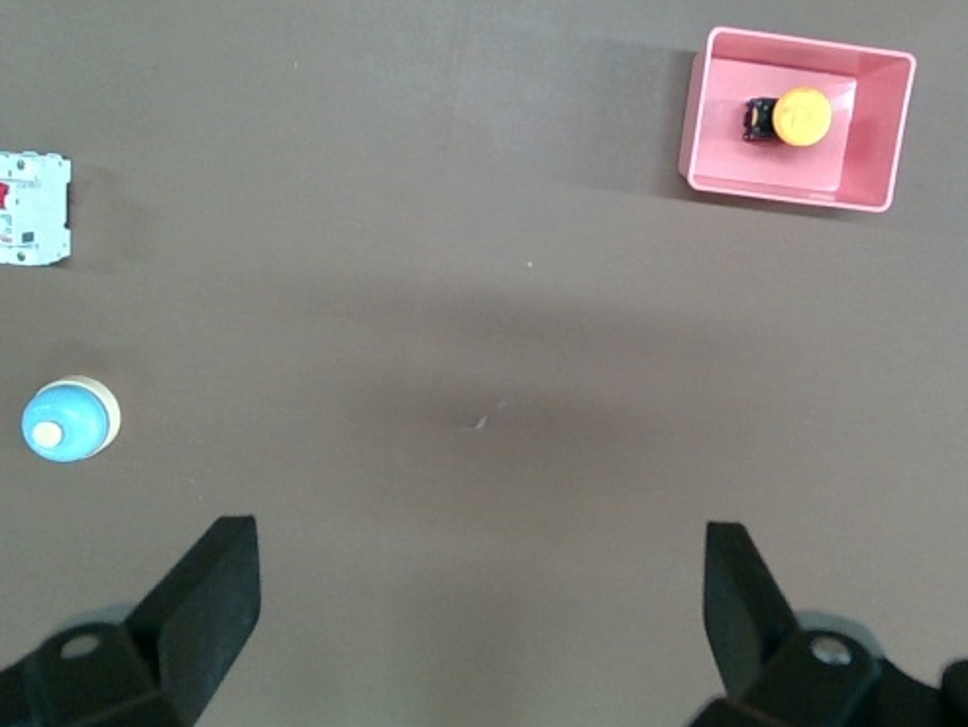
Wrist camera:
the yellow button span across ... 0.039 m
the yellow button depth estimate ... 0.503 m
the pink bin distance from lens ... 0.584 m
